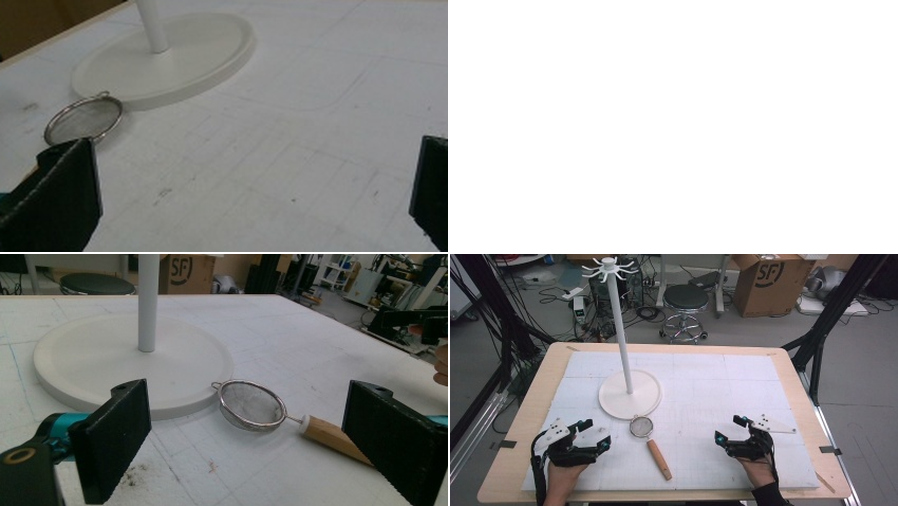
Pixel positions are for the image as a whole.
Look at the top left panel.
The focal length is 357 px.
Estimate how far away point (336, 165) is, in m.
0.22
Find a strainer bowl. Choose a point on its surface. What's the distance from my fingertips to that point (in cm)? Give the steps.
Where the fingertips would meet: at (244, 159), depth ≈ 11.2 cm
Strainer bowl: at (85, 120), depth ≈ 32.7 cm
Forward = object depth − fingertip depth = 32.7 − 11.2 = 21.5 cm
Right of the fingertips ≈ -13.0 cm
Down from the fingertips ≈ -2.3 cm
Total distance = √(forward² + right² + down²) = √(21.5² + (-13.0)² + (-2.3)²) = 25.2 cm
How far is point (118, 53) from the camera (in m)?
0.42
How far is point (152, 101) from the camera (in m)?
0.32
